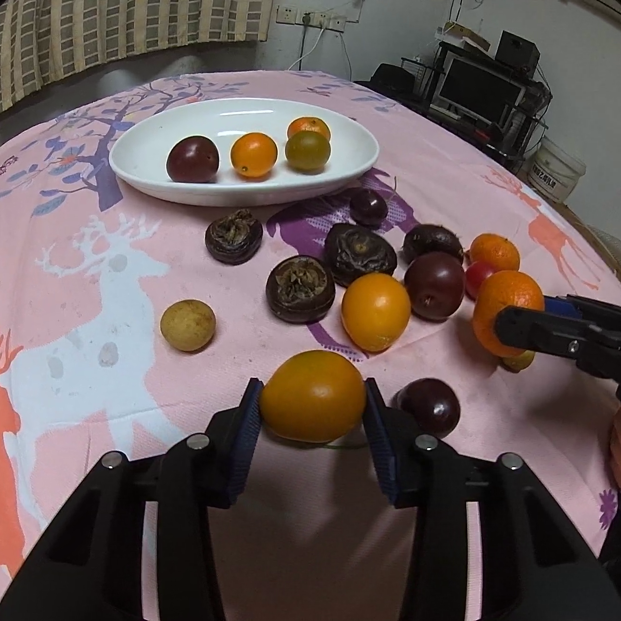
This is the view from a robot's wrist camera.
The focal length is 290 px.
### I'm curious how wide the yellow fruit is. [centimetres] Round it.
Around 4 cm, I'd say.

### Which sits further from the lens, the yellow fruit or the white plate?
The white plate is the more distant one.

